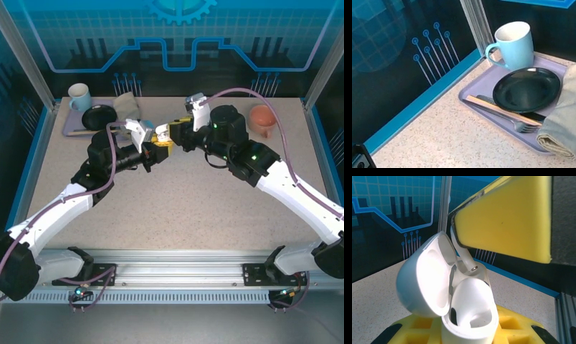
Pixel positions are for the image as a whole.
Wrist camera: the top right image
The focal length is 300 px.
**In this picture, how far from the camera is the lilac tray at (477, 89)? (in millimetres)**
About 731 millimetres

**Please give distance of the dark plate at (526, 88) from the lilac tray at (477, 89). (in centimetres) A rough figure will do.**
About 13 centimetres

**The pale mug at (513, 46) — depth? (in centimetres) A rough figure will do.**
About 67 centimetres

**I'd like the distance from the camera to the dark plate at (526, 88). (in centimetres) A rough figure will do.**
About 66 centimetres

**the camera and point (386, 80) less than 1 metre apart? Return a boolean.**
True

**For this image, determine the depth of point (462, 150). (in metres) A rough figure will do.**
About 0.61 metres

